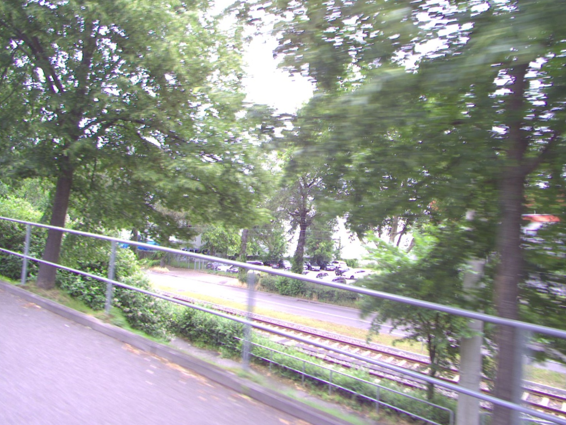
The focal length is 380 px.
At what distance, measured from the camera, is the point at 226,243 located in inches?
2624

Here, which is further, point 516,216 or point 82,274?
point 82,274

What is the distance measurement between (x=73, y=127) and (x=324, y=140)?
5011mm

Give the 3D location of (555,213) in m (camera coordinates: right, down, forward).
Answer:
(2.51, 0.01, 3.38)

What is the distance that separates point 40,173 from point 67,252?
2.75m

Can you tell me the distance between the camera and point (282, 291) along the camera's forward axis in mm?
36485

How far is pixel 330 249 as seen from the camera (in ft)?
222

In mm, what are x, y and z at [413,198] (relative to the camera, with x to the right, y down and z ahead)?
(1605, -161, 4593)

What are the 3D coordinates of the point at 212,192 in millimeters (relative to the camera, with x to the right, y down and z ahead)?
(-1323, -368, 7286)

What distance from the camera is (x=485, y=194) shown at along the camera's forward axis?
3442 mm

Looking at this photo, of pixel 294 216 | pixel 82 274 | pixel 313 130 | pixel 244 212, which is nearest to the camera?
pixel 313 130

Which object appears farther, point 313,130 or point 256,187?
point 256,187

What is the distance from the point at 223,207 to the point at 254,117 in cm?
389

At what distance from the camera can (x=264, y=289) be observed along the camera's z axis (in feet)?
127

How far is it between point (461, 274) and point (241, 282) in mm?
38508

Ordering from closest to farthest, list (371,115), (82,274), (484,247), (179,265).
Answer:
(371,115) → (484,247) → (82,274) → (179,265)

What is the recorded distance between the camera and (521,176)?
293 centimetres

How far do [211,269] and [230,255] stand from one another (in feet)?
15.1

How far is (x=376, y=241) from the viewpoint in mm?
9242

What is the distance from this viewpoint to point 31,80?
7.92 m

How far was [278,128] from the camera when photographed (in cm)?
405

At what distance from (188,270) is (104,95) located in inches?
2000

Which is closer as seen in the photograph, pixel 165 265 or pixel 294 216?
pixel 294 216
